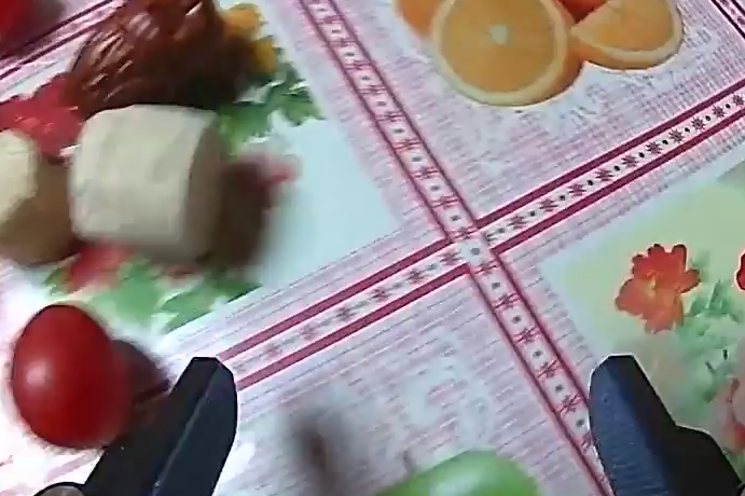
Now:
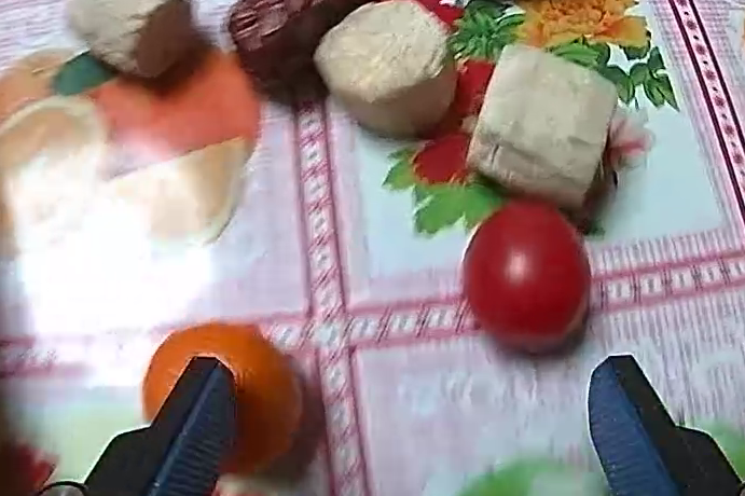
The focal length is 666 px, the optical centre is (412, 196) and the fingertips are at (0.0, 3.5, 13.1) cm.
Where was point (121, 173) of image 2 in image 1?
out of view
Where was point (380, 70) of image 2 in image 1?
out of view
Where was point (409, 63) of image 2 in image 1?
[6, 194]
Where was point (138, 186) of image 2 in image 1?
out of view
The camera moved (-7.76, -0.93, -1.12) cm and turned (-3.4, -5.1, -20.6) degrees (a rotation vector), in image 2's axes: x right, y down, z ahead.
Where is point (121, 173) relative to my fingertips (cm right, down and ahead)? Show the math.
Same point in image 1: out of view, so can't triangulate
Estimated depth ≈ 16.7 cm
Right of the camera ≈ -7.8 cm
Down from the camera ≈ -0.6 cm
From the fingertips = (right, down, depth) − fingertips = (-7.8, -0.6, 16.7) − (0.0, 3.5, 13.1) = (-7.8, -4.1, 3.6) cm
Between the fingers? no
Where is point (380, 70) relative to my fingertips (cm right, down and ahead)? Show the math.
Same point in image 1: out of view, so can't triangulate
Estimated depth ≈ 15.9 cm
Right of the camera = (x − centre x) × depth / focal length = (380 − 412) × 15.9 / 666 = -0.8 cm
Down from the camera = (y − centre y) × depth / focal length = (70 − 196) × 15.9 / 666 = -3.0 cm
From the fingertips = (right, down, depth) − fingertips = (-0.8, -3.0, 15.9) − (0.0, 3.5, 13.1) = (-0.8, -6.5, 2.8) cm
Between the fingers? no
